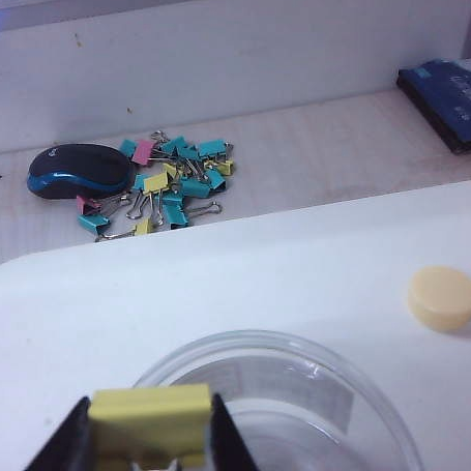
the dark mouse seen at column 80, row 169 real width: 5.3 centimetres
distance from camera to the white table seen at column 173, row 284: 28.0 centimetres
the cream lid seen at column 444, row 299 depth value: 23.6 centimetres
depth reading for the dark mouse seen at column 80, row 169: 42.6 centimetres
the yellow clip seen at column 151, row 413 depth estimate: 9.5 centimetres
